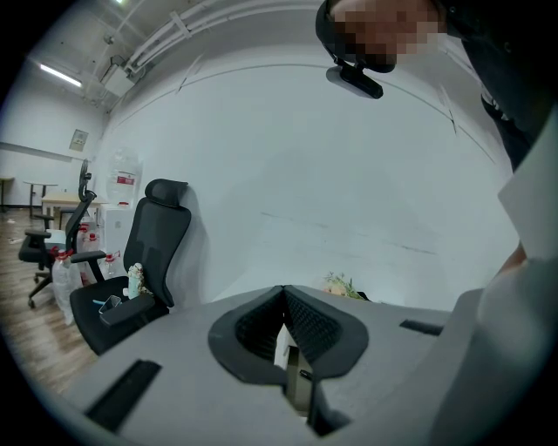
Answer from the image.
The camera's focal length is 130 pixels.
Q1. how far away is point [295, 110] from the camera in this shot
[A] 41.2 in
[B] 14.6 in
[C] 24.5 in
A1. [C] 24.5 in

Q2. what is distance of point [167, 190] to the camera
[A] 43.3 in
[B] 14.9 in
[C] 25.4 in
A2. [C] 25.4 in

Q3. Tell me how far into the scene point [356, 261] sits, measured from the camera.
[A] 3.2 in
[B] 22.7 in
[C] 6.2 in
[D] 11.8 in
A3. [B] 22.7 in

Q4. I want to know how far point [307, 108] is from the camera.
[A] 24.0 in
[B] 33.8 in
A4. [A] 24.0 in

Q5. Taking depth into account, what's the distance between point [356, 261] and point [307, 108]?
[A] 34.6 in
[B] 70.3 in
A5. [A] 34.6 in

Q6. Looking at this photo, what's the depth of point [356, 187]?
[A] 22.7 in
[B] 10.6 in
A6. [A] 22.7 in

